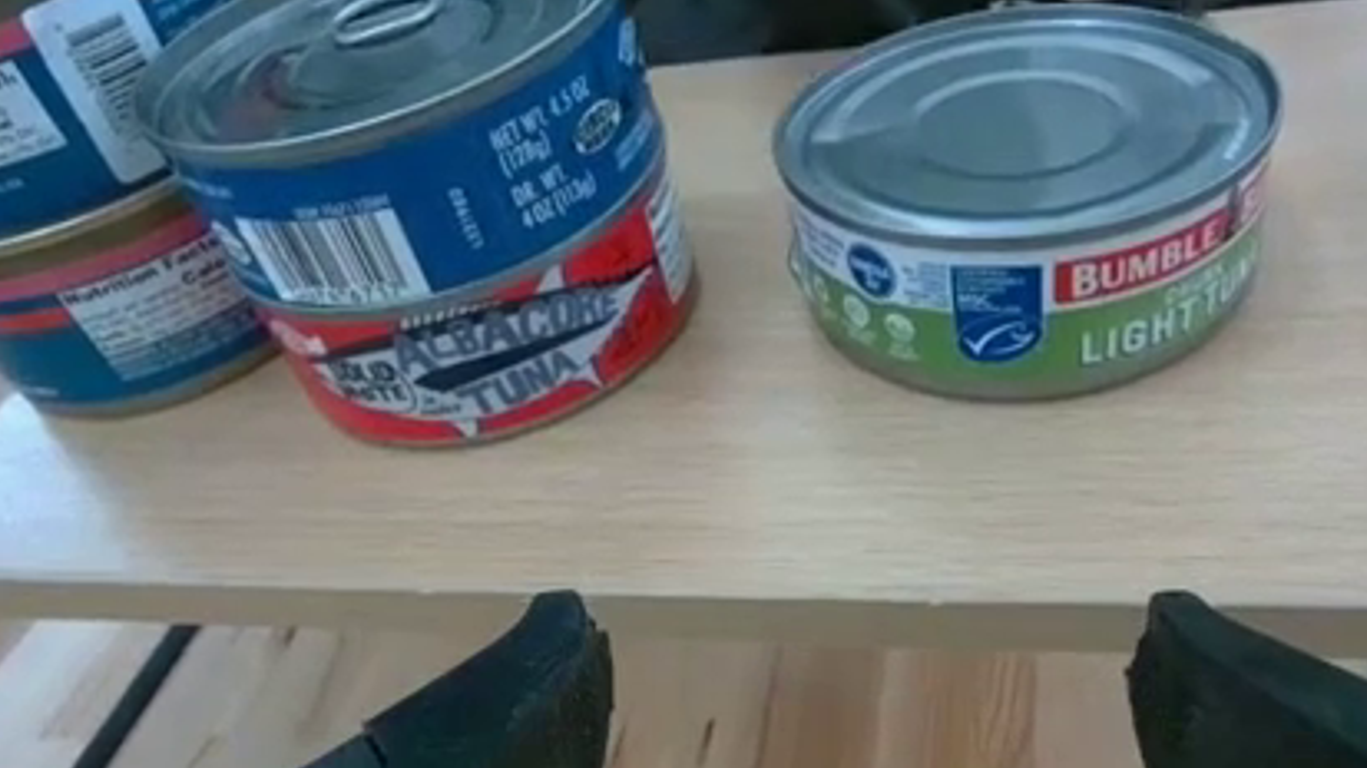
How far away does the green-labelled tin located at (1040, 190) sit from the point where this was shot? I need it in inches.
Its depth is about 6.5 inches.
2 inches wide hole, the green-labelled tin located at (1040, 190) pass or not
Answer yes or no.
no
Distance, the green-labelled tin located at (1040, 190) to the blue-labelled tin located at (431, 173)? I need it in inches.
Best guess: 3.6 inches.
